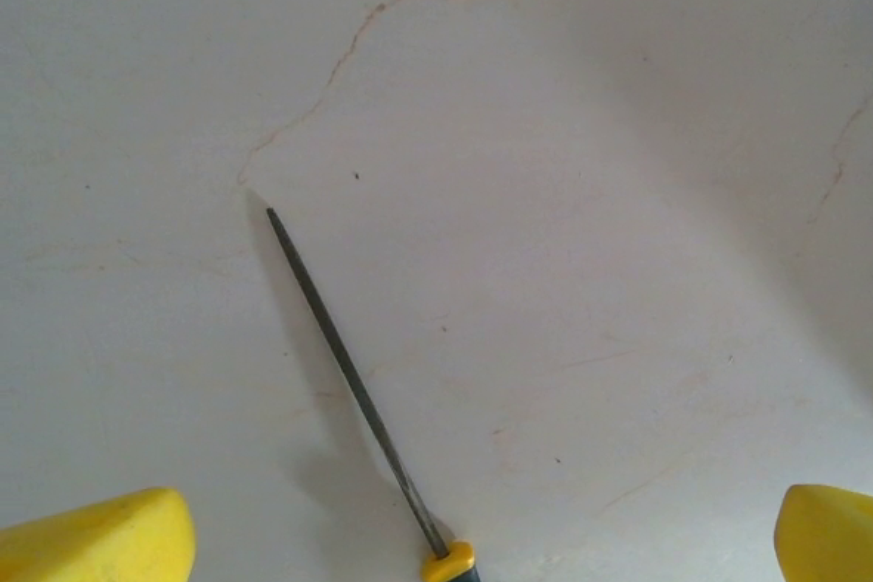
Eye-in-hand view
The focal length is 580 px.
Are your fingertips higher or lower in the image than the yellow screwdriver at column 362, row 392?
Lower
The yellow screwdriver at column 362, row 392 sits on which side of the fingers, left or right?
Left
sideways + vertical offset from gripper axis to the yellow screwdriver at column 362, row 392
Left by 1.3 inches, down by 1.0 inches
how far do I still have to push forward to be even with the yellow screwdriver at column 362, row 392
~2.8 inches
